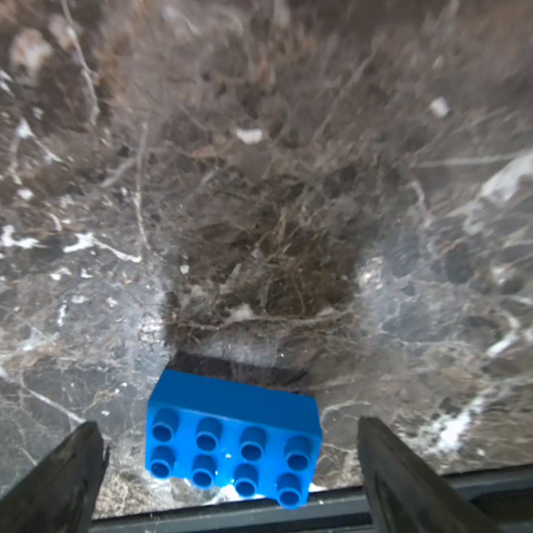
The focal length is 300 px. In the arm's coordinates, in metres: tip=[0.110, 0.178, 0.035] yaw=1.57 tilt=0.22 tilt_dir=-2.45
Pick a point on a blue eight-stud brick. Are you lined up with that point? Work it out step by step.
Blue eight-stud brick: at (233, 439)
Where the gripper would land: (240, 394)
Gap right in the image ~ -0.001 m
Gap up in the image ~ -0.011 m
Image right, in the arm's axes = (cos(yaw), sin(yaw)) = (cos(1.57), sin(1.57)) = (0.001, 1.000)
Image up, in the arm's axes = (-sin(yaw), cos(yaw)) = (-1.000, 0.001)
Move = gap right * image right + gap up * image up = -0.001 * (0.001, 1.000) + (-0.011) * (-1.000, 0.001) = (0.011, -0.001) m
Target = tip + move = (0.110, 0.178) + (0.011, -0.001) = (0.121, 0.177) m
Distance to move = sqrt(0.011**2 + (-0.001)**2) = 0.011 m
Lined up (within 0.02 m)? 0.011 < 0.02, so yes
